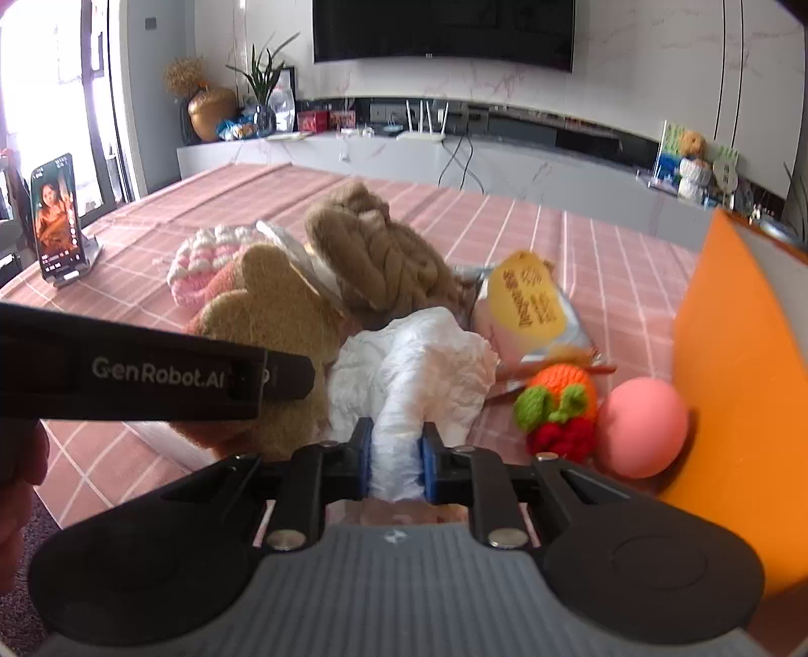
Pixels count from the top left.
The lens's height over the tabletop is 16.4 cm.
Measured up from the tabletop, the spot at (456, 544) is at 9.9 cm.
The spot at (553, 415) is 3.6 cm above the tabletop.
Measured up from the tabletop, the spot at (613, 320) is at 0.0 cm.
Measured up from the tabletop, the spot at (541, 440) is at 2.5 cm.
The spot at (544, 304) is 3.4 cm above the tabletop.
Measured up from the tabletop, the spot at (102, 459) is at 0.0 cm.
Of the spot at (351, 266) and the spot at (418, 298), the spot at (418, 298) is lower.
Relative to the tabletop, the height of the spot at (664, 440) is 3.9 cm.
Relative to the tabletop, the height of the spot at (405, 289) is 5.3 cm.
